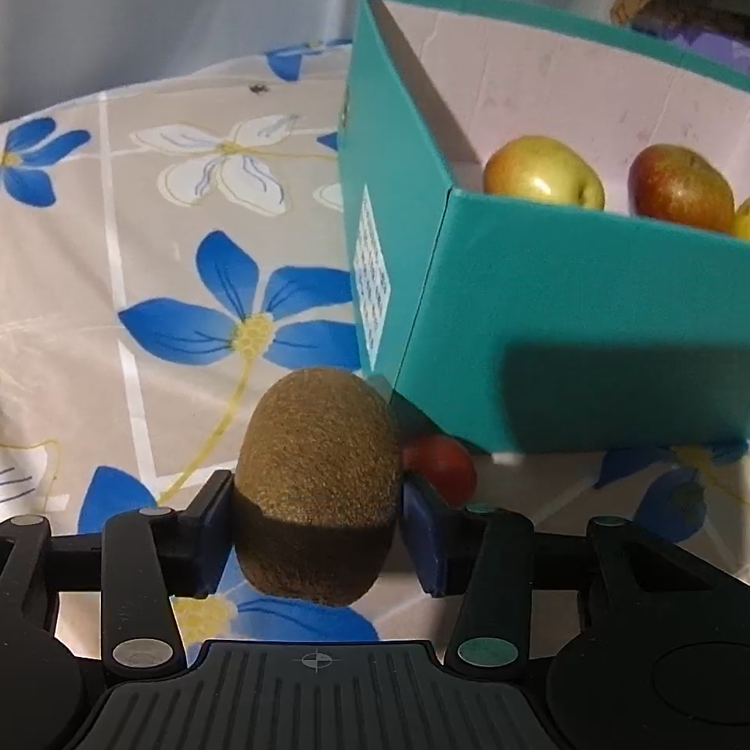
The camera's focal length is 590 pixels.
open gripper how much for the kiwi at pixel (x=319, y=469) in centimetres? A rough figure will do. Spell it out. four centimetres
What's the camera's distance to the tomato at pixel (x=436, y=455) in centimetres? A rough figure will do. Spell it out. eighteen centimetres
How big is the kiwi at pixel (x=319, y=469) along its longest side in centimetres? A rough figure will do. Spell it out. six centimetres
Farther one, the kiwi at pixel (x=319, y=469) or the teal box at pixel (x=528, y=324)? the teal box
